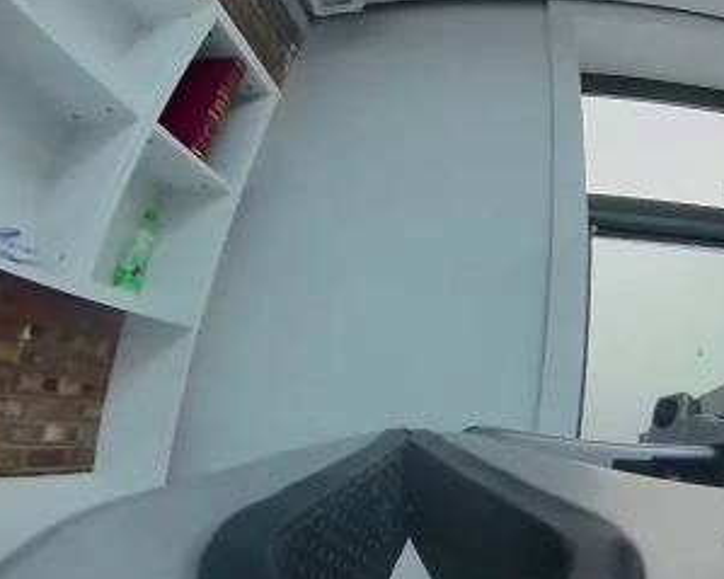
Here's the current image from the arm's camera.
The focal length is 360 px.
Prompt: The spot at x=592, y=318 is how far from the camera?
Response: Roughly 107.3 cm.

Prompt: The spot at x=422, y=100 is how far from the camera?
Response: Roughly 114.4 cm.

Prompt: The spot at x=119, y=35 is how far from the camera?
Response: Roughly 66.4 cm.

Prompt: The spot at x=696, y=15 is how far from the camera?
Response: Roughly 85.9 cm.

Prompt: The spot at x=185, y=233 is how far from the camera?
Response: Roughly 85.0 cm.

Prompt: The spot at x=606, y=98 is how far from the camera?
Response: Roughly 124.1 cm.

